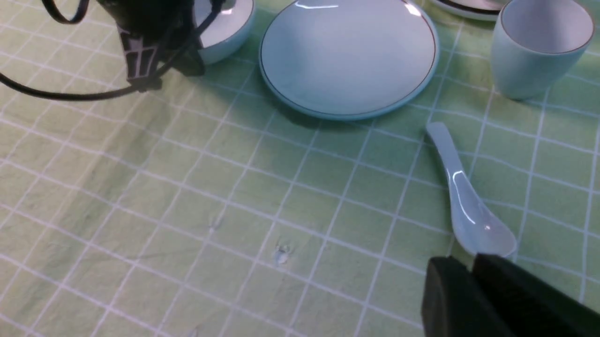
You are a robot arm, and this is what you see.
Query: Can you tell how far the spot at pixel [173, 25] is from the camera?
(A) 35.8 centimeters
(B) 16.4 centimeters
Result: (A) 35.8 centimeters
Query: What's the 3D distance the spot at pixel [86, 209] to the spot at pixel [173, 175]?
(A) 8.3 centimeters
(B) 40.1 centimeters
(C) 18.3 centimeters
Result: (A) 8.3 centimeters
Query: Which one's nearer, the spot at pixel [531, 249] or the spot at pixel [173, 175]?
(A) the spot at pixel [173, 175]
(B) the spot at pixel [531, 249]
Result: (B) the spot at pixel [531, 249]
